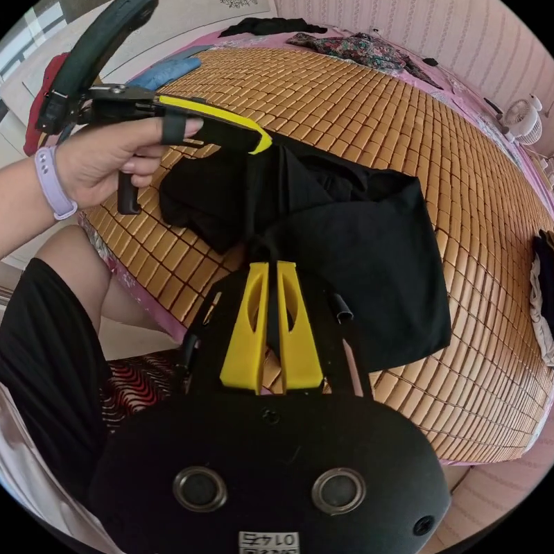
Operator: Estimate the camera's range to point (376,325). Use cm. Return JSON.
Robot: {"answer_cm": 17.6}
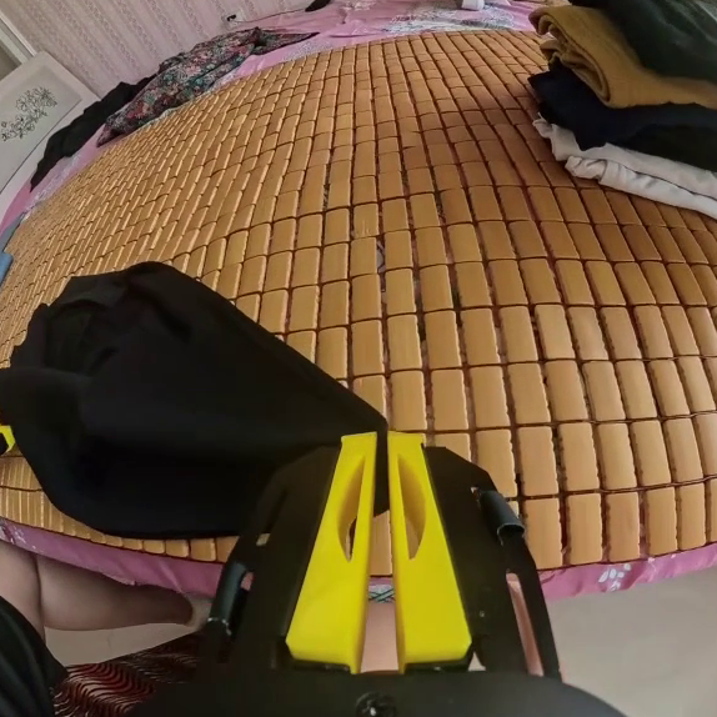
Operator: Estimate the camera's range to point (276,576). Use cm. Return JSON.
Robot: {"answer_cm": 6.2}
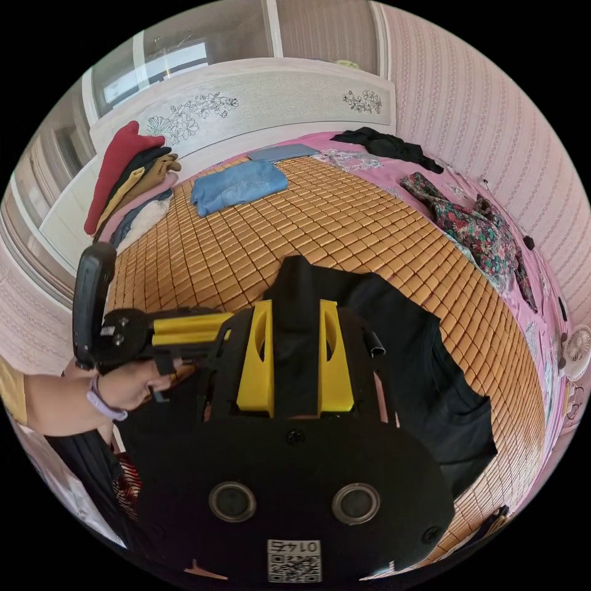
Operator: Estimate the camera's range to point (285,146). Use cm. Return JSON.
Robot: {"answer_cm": 59.7}
